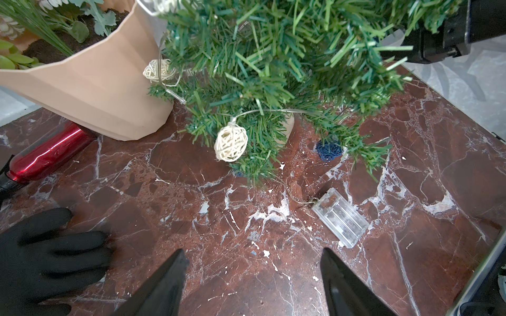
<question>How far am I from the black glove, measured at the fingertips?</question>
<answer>333 mm</answer>
